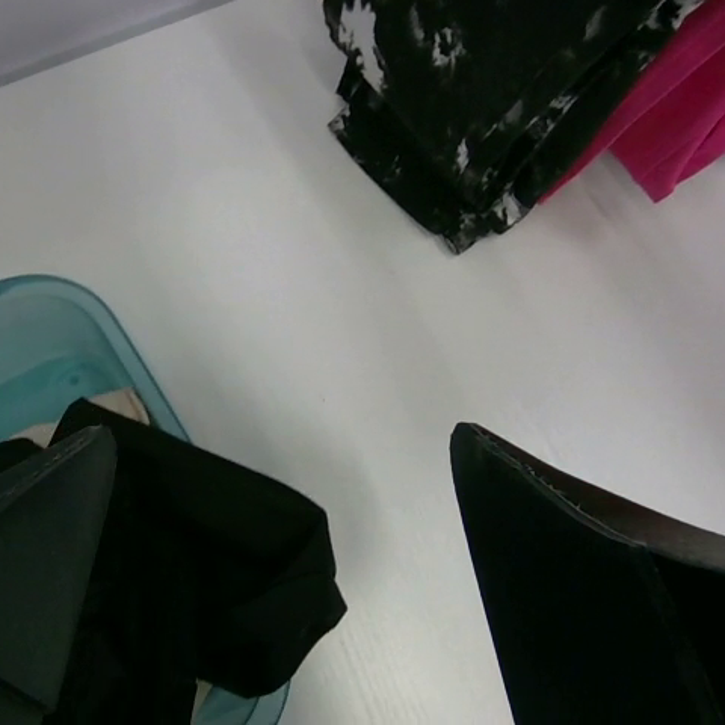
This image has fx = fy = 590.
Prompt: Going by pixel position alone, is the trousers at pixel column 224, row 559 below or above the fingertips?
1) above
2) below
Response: 2) below

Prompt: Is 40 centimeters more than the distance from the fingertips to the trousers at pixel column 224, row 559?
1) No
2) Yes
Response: 2) Yes

